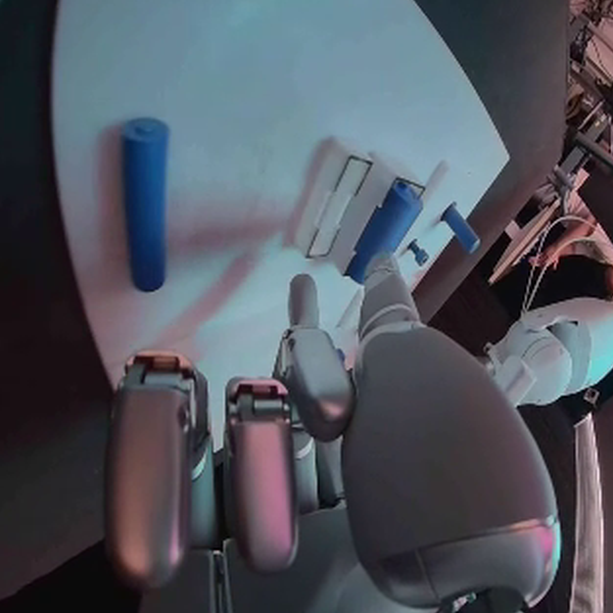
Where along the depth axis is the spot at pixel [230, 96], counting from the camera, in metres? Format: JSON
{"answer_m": 0.084}
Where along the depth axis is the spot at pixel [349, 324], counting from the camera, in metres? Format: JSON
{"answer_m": 0.295}
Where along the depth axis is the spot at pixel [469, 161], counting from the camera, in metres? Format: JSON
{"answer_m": 0.204}
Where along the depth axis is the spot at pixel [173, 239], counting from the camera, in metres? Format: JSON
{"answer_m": 0.108}
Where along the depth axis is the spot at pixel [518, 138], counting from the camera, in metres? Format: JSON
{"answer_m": 0.231}
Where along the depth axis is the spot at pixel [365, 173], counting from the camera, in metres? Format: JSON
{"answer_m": 0.130}
